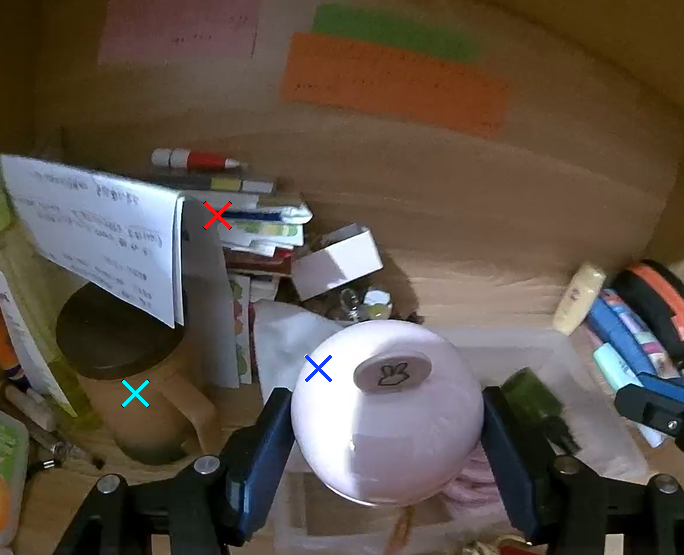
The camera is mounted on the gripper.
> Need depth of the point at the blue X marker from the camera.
Approximately 10.2 cm
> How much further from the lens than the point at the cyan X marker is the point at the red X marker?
Approximately 6.6 cm
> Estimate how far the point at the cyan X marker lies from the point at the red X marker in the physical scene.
Approximately 12.4 cm
